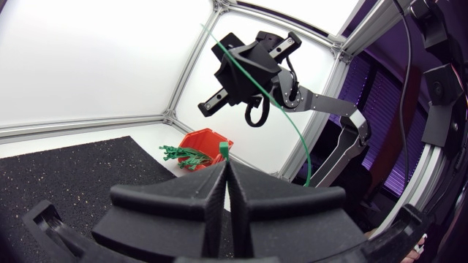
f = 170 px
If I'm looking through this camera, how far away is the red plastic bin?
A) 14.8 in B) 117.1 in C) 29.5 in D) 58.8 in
C) 29.5 in
